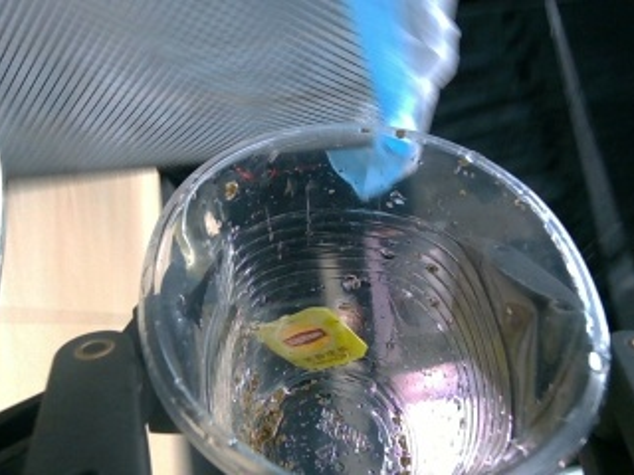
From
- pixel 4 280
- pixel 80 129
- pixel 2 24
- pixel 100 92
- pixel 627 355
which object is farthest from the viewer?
pixel 4 280

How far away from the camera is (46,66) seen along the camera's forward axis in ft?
0.62

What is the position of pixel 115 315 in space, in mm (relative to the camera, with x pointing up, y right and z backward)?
(-74, -191, -403)

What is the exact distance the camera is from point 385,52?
14.8 cm

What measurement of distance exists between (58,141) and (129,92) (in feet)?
0.20

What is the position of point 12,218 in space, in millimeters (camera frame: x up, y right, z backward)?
(13, -213, -294)

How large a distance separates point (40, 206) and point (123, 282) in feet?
0.41

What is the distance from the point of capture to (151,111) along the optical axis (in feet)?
0.71

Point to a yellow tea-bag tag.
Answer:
(314, 337)

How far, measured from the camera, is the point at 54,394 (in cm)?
6.0

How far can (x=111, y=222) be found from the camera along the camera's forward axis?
421 mm

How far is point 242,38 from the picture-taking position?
0.18 metres

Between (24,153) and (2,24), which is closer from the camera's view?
(2,24)

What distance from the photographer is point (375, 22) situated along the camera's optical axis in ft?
0.47

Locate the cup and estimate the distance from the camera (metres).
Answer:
(482, 327), 0.111 metres

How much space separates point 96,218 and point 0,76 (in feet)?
0.73

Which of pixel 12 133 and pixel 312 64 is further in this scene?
pixel 12 133

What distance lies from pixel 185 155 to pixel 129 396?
217 millimetres

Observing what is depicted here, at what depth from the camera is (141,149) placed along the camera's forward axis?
248mm
